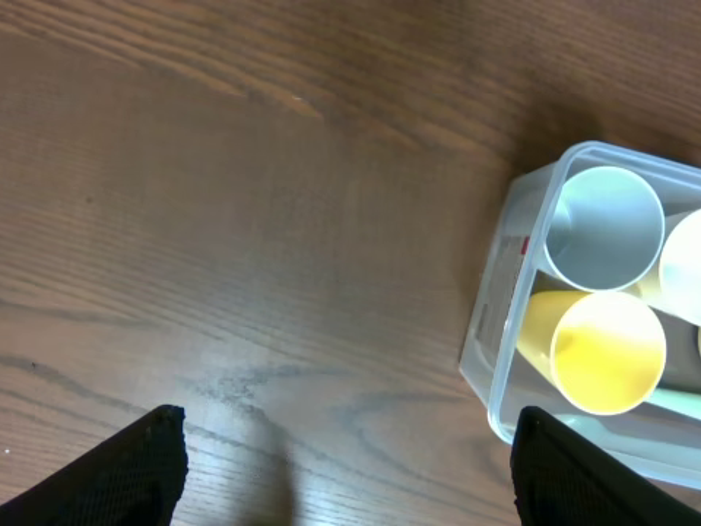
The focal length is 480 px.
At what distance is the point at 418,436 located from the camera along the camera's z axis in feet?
1.245

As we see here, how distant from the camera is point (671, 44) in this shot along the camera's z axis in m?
0.372

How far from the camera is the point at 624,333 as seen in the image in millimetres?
308

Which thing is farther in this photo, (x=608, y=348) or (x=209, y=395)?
(x=209, y=395)

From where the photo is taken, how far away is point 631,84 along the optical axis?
0.372 meters

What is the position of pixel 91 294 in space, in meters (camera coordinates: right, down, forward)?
(-0.193, 0.023, 0.348)

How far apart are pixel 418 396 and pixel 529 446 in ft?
0.982

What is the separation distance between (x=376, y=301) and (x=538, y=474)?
28.5 centimetres

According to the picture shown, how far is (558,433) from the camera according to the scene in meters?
0.080

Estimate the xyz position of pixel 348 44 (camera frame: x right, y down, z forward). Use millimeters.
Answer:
(-2, -162, 351)

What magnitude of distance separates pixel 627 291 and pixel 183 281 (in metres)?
0.316

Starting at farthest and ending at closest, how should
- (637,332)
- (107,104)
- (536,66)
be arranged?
(536,66) > (107,104) > (637,332)

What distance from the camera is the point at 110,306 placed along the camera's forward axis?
0.350 m

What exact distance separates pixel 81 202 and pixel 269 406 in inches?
8.16

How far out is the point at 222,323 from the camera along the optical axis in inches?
14.11

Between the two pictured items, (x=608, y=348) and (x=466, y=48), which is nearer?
(x=608, y=348)

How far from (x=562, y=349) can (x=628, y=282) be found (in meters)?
0.072

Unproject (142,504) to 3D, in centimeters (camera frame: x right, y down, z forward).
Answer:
(-3.6, 4.1, 8.0)

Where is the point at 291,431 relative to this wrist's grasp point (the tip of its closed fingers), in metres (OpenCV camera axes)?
(-0.044, 0.098, 0.274)

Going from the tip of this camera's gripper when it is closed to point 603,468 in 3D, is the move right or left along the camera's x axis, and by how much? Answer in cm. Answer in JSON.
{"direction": "right", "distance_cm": 3.9}

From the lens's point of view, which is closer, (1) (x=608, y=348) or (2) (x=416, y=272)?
(1) (x=608, y=348)

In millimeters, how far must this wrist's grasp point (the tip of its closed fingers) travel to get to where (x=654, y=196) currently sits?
271

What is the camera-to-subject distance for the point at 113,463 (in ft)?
0.229

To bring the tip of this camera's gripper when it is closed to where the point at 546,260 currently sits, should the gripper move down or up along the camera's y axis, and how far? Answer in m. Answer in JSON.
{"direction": "up", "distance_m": 0.035}

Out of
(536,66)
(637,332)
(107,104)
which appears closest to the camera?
(637,332)

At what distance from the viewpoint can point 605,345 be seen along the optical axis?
0.320 m

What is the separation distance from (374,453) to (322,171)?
0.225 metres
